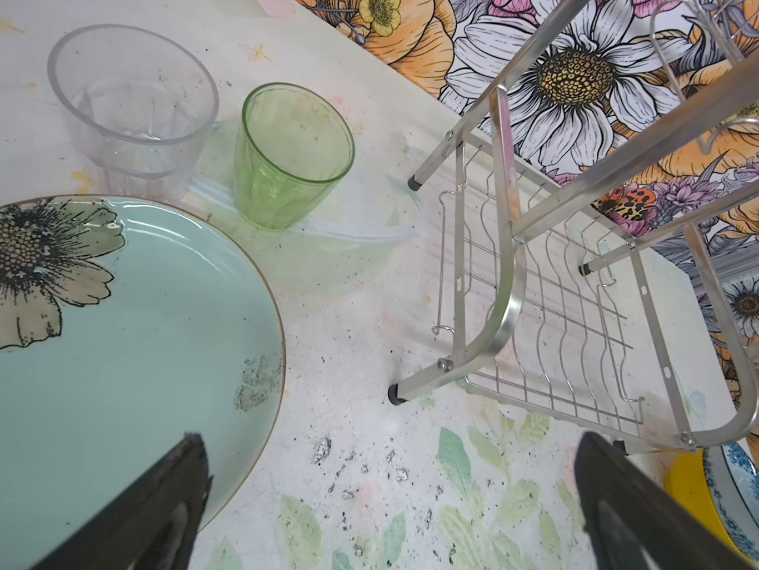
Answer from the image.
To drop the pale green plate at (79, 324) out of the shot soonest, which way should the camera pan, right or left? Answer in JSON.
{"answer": "right"}
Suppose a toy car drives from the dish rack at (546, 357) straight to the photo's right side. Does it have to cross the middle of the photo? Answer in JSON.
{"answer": "no"}
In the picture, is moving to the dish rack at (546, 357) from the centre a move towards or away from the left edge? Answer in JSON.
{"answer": "away from"}
